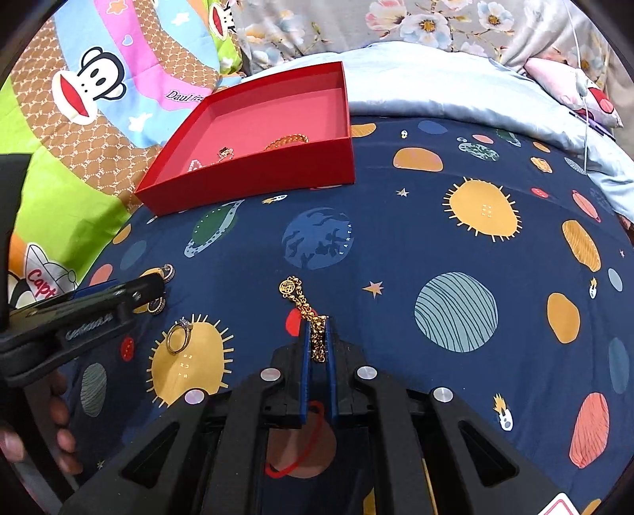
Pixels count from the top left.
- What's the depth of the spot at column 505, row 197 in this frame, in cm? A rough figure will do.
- Roughly 16 centimeters.
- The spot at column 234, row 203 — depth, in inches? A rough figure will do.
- About 8 inches.
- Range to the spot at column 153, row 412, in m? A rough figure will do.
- 0.11 meters.
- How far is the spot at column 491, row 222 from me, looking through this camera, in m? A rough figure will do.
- Estimated at 0.15 meters.
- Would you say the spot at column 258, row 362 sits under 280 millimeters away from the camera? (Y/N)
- Y
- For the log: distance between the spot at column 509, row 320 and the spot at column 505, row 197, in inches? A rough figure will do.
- About 5 inches apart.
